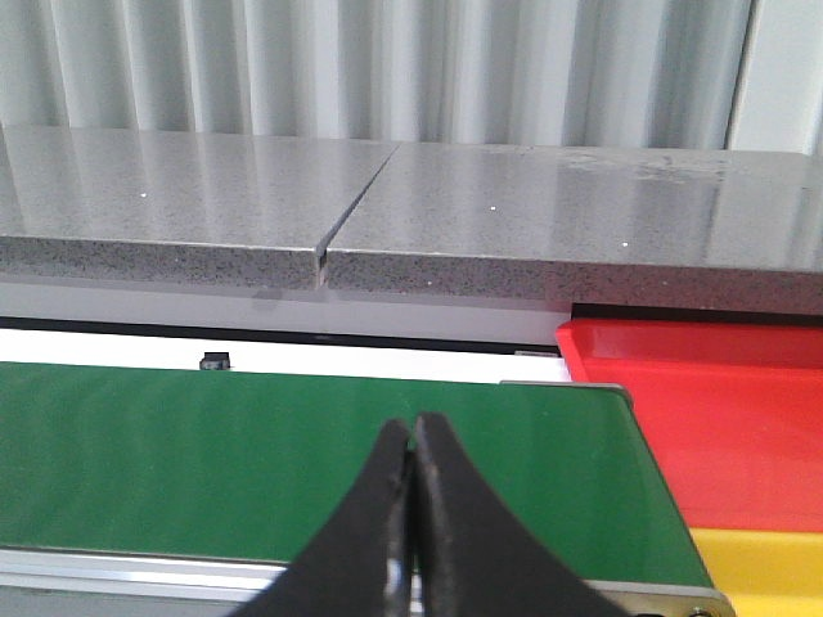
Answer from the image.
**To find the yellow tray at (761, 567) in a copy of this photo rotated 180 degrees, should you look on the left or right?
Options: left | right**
left

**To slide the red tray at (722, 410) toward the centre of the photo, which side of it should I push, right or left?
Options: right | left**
right

